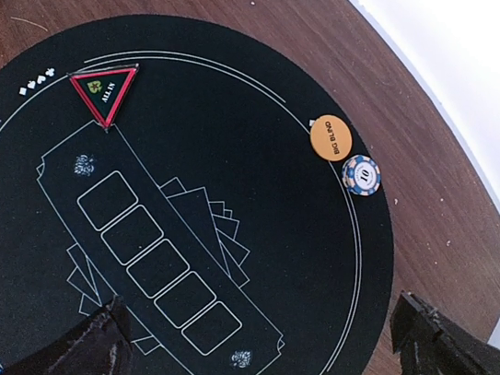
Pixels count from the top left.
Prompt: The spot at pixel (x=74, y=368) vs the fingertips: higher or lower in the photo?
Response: Lower

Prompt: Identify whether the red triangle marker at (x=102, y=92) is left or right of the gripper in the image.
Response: Left

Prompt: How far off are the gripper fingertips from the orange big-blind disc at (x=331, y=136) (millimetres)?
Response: 245 millimetres

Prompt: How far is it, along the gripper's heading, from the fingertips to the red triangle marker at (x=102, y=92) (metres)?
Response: 0.190 metres

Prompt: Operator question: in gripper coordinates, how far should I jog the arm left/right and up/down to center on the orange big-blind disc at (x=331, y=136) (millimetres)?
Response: Right 71 millimetres, then down 25 millimetres

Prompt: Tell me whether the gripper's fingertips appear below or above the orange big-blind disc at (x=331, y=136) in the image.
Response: Below

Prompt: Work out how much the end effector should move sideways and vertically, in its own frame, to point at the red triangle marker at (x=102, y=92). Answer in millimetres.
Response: Left 143 millimetres, then up 35 millimetres

